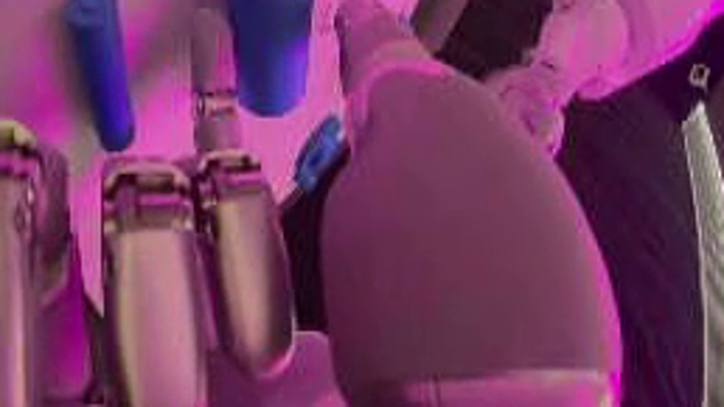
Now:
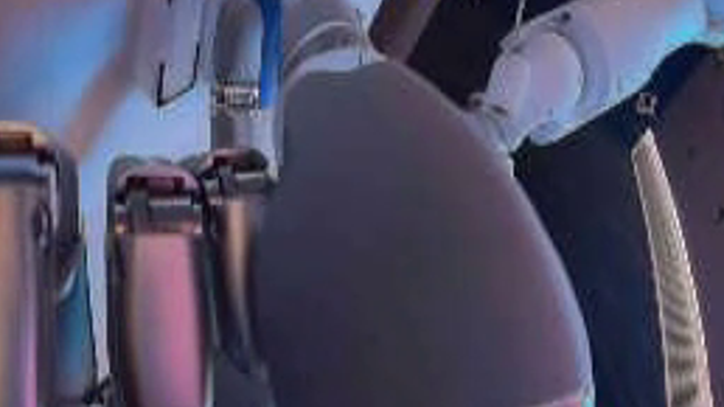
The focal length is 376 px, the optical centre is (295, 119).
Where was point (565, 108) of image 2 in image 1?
[613, 65]
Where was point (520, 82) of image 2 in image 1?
[569, 40]
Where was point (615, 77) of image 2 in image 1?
[661, 38]
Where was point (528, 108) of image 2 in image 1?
[577, 64]
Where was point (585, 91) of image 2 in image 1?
[631, 50]
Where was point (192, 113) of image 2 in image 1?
hidden
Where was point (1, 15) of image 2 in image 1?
out of view
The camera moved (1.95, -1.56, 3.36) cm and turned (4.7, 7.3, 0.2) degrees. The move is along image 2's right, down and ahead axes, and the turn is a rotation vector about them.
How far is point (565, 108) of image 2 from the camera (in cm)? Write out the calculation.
Same point in image 1: (613, 65)
Lens distortion: too large to triangulate
Estimated depth ≈ 34.2 cm
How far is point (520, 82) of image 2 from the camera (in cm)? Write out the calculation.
Same point in image 1: (569, 40)
Lens distortion: too large to triangulate
Estimated depth ≈ 34.6 cm
